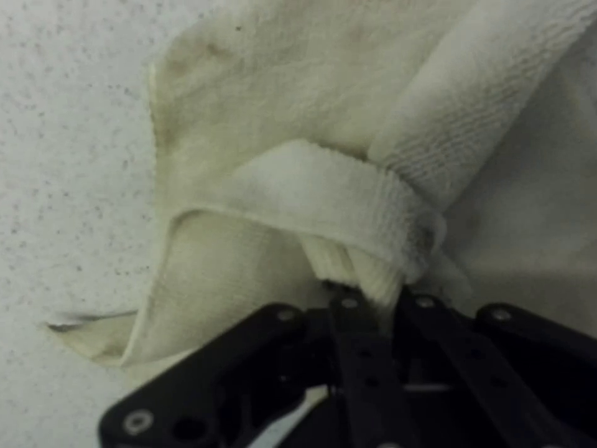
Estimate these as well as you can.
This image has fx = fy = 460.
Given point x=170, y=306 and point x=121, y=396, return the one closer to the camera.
point x=170, y=306
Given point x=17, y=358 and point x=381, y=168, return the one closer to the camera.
point x=381, y=168
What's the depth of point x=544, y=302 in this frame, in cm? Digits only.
19.1
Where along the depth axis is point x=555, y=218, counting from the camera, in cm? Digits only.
17.7
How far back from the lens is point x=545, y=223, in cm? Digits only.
17.8
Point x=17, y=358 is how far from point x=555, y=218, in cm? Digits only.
24.5
